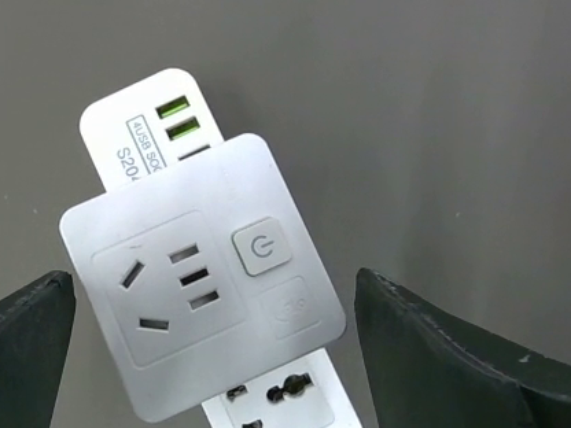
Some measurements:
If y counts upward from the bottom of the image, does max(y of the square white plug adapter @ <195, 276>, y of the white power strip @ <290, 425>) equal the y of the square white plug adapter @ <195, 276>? Yes.
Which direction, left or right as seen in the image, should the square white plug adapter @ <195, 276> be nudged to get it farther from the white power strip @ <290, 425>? Left.
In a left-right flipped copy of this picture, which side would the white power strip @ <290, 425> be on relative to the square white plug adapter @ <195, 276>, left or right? Left.
